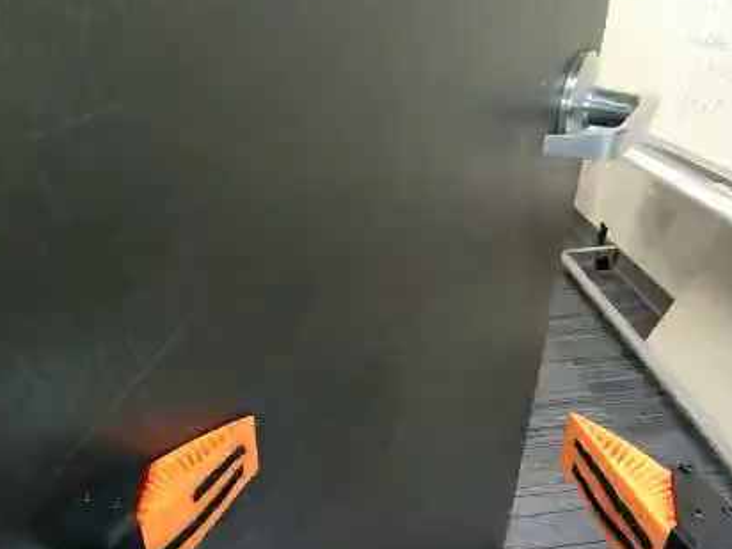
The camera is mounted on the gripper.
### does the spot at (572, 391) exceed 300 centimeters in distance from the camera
no

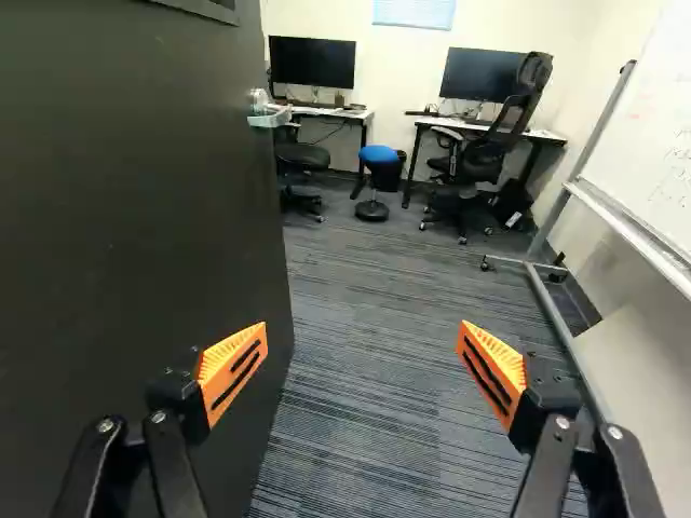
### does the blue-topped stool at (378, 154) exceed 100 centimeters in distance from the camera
yes

